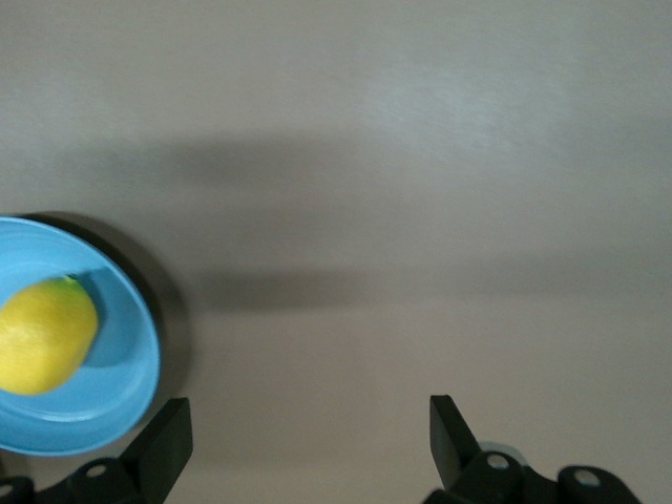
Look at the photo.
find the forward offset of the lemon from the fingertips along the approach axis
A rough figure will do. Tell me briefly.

Roughly 0.11 m.

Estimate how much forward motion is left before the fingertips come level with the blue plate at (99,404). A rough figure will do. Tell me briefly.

Approximately 0.16 m.

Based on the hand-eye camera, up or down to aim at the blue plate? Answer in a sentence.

The gripper should go down.

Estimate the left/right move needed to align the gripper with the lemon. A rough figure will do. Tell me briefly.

Something like 0.18 m to the left.

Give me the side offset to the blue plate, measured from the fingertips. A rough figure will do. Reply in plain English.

0.19 m to the left to line up with the blue plate.

